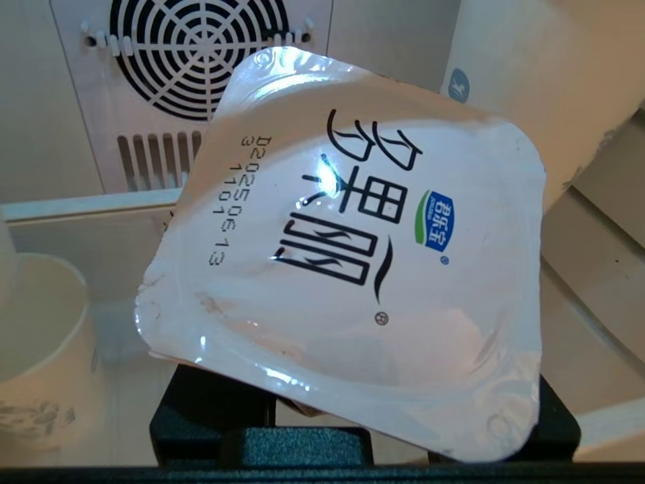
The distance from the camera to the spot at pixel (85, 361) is 8.4 in.
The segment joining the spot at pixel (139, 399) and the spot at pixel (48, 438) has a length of 1.9 in.
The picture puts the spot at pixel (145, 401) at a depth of 9.9 in.
